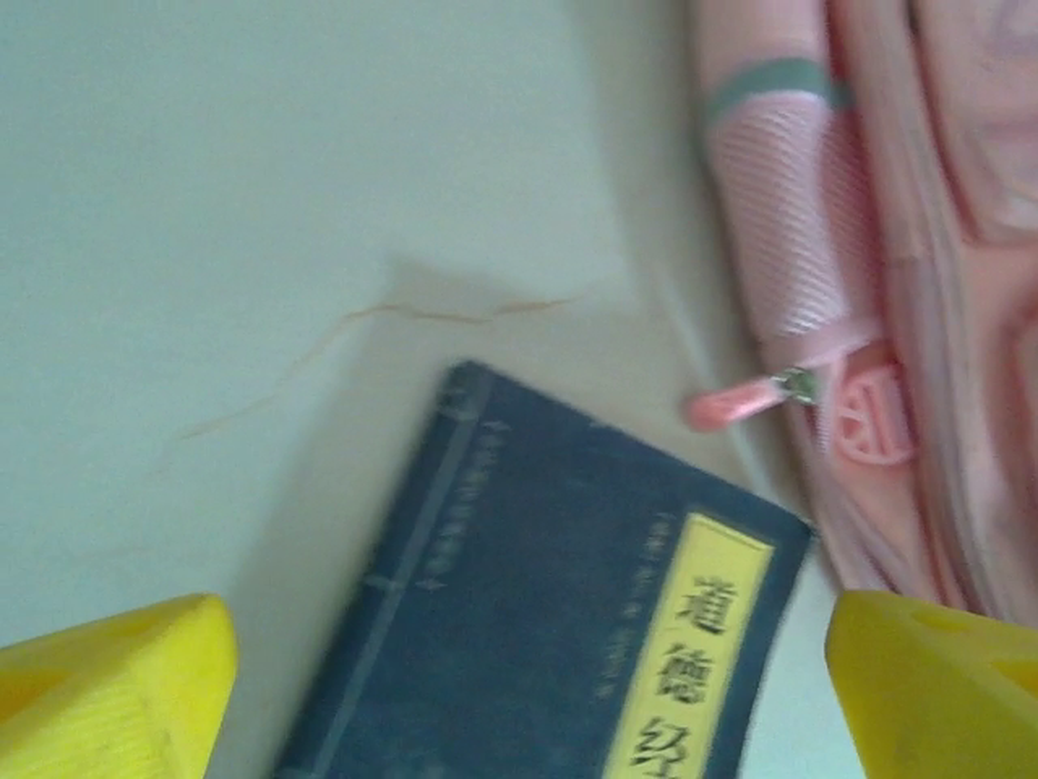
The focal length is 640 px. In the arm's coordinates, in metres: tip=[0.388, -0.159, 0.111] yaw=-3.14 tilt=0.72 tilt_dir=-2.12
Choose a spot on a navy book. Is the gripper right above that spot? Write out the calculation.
Navy book: pixel (519, 635)
Going straight down, the gripper lands at: (399, 564)
Error right in the picture ~ 0.034 m
Error up in the picture ~ -0.021 m
Picture right, in the arm's axes = (cos(yaw), sin(yaw)) = (cos(-3.14), sin(-3.14)) = (-1.000, -0.002)
Picture up, in the arm's axes = (-sin(yaw), cos(yaw)) = (0.002, -1.000)
Move = error right * picture right + error up * picture up = 0.034 * (-1.000, -0.002) + (-0.021) * (0.002, -1.000) = (-0.034, 0.021) m
Goal = tip + move = (0.388, -0.159) + (-0.034, 0.021) = (0.354, -0.138) m
Distance to move = sqrt((-0.034)**2 + 0.021**2) = 0.040 m
Lined up (within 0.02 m)? 0.040 >= 0.02, so no
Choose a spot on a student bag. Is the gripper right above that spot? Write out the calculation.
Student bag: pixel (909, 195)
Going straight down, the gripper lands at: (399, 564)
Error right in the picture ~ 0.151 m
Error up in the picture ~ 0.110 m
Picture right, in the arm's axes = (cos(yaw), sin(yaw)) = (cos(-3.14), sin(-3.14)) = (-1.000, -0.002)
Picture up, in the arm's axes = (-sin(yaw), cos(yaw)) = (0.002, -1.000)
Move = error right * picture right + error up * picture up = 0.151 * (-1.000, -0.002) + 0.110 * (0.002, -1.000) = (-0.151, -0.110) m
Goal = tip + move = (0.388, -0.159) + (-0.151, -0.110) = (0.237, -0.269) m
Distance to move = sqrt((-0.151)**2 + (-0.110)**2) = 0.187 m
Lined up (within 0.02 m)? 0.187 >= 0.02, so no
